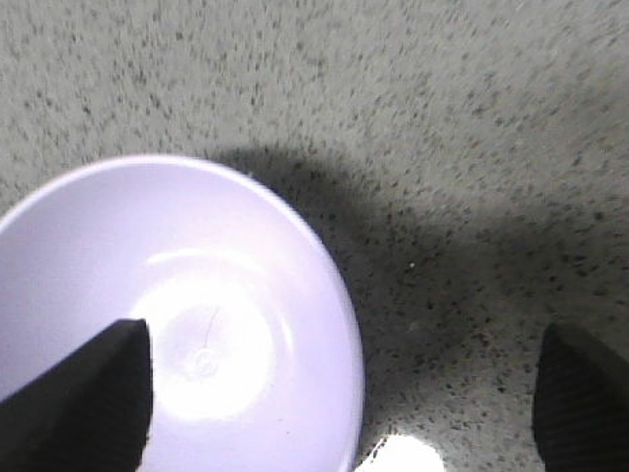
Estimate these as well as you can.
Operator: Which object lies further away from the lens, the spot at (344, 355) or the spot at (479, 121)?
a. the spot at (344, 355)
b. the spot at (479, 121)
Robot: b.
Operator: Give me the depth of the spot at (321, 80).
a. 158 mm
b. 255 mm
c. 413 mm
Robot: b.
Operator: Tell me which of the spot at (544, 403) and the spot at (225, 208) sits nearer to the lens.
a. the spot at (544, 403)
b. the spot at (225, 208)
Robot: a.
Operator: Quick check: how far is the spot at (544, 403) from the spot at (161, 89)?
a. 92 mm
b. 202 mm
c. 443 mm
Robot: b.
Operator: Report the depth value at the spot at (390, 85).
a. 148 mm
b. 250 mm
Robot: b.
